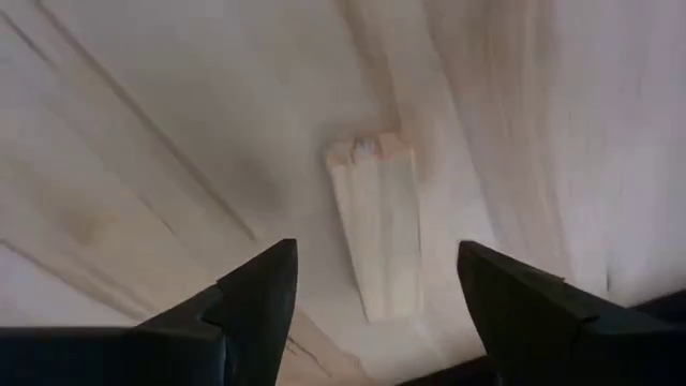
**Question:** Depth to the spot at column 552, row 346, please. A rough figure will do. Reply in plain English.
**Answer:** About 65 millimeters from the camera.

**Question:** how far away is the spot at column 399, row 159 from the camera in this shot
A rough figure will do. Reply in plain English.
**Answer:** That's 108 millimeters.

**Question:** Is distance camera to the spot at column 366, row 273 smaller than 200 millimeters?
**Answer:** Yes.

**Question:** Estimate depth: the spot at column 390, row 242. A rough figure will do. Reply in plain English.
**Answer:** That's 127 millimeters.

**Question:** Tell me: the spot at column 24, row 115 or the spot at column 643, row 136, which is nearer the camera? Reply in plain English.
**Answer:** I'd say the spot at column 24, row 115.

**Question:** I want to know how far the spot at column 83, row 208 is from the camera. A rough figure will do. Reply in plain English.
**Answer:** Looks like 111 millimeters.

